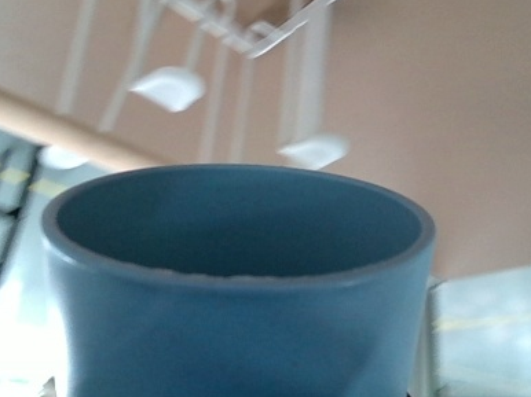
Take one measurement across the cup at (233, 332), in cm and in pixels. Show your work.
Actual size ≈ 6.1 cm
Edges: (58, 332), (416, 332)
Apparent size = 416 - 58 = 358 px
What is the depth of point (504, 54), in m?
0.392
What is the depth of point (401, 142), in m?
0.517
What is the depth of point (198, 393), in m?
0.078
